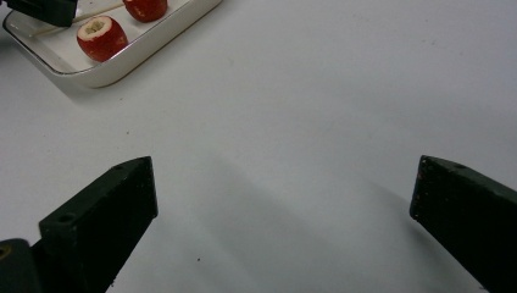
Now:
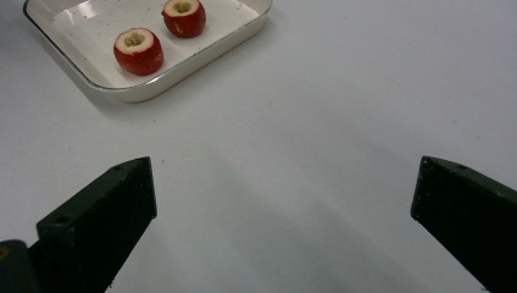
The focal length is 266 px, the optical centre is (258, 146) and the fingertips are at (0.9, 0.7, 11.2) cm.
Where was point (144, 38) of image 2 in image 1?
[103, 24]
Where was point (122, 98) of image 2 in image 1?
[87, 82]
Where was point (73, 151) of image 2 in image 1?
[47, 139]
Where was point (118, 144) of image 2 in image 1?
[88, 126]
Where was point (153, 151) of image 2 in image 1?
[124, 131]
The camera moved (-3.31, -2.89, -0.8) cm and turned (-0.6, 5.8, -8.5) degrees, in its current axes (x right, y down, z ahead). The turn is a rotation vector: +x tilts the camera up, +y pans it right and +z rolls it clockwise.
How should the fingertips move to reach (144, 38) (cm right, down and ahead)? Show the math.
Same point in image 1: (103, 24)
Lens distortion: small
With the camera's turn undone = (103, 24) rotated by (0.6, -5.8, 8.5) degrees = (86, -13)
Parallax in x = 86 - 144 = -58 px
Pixels from centre = 86 - 258 = -172 px
Depth = (focal length * move right - pixels from centre * move ahead) / parallax = (266 * (-3.31) - (-172) * (-0.8)) / (-58) = (-880.46 - 137.6) / (-58) = -1018.06 / (-58) = 17.6 cm
Right of the camera = (x - centre x) * depth / focal length = (144 - 258) * 17.6 / 266 = -7.5 cm
Down from the camera = (y - centre y) * depth / focal length = (38 - 146) * 17.6 / 266 = -7.1 cm
From the fingertips = (right, down, depth) - fingertips = (-7.5, -7.1, 17.6) - (0.9, 0.7, 11.2) = (-8.4, -7.8, 6.4) cm
If I closed now, would that point be between the fingertips? no
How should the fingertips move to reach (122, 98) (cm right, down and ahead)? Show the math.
Same point in image 1: (87, 82)
Lens distortion: small
With the camera's turn undone = (87, 82) rotated by (0.6, -5.8, 8.5) degrees = (58, 46)
Parallax in x = 58 - 122 = -64 px
Pixels from centre = 58 - 258 = -200 px
Depth = (focal length * move right - pixels from centre * move ahead) / parallax = (266 * (-3.31) - (-200) * (-0.8)) / (-64) = (-880.46 - 160) / (-64) = -1040.46 / (-64) = 16.3 cm
Right of the camera = (x - centre x) * depth / focal length = (122 - 258) * 16.3 / 266 = -8.3 cm
Down from the camera = (y - centre y) * depth / focal length = (98 - 146) * 16.3 / 266 = -2.9 cm
From the fingertips = (right, down, depth) - fingertips = (-8.3, -2.9, 16.3) - (0.9, 0.7, 11.2) = (-9.2, -3.6, 5.1) cm
If I closed now, would that point be between the fingertips? no
